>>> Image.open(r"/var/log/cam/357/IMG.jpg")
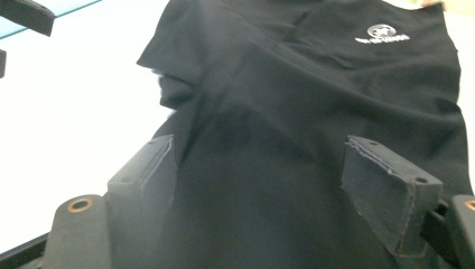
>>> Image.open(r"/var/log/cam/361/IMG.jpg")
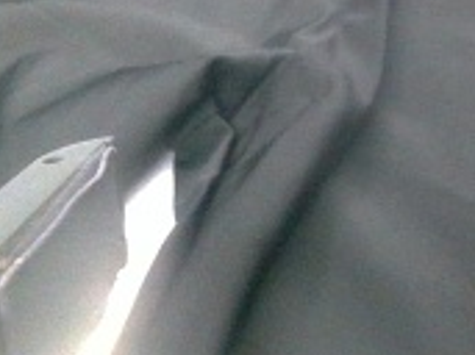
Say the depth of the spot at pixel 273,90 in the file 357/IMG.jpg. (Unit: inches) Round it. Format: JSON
{"estimate_in": 8}

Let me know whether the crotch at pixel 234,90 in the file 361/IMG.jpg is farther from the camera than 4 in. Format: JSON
{"estimate": true}

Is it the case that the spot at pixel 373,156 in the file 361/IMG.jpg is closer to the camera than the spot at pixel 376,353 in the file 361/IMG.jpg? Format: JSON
{"estimate": false}

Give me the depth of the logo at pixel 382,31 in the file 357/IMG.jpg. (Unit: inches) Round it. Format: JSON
{"estimate_in": 11}

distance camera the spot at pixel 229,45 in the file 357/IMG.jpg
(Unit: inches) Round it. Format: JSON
{"estimate_in": 10}

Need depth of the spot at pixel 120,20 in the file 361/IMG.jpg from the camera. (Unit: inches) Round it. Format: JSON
{"estimate_in": 9}

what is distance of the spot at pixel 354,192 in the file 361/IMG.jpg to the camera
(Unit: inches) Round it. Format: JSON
{"estimate_in": 6}

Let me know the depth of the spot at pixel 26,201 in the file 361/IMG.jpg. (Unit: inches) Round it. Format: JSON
{"estimate_in": 3}

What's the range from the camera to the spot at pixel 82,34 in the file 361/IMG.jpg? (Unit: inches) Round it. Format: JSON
{"estimate_in": 9}

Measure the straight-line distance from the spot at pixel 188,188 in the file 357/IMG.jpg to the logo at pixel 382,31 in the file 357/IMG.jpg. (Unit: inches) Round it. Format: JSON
{"estimate_in": 11}

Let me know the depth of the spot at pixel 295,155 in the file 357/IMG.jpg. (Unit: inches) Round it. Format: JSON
{"estimate_in": 7}

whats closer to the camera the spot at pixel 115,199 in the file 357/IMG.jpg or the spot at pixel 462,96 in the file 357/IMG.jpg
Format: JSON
{"estimate": "spot at pixel 115,199 in the file 357/IMG.jpg"}

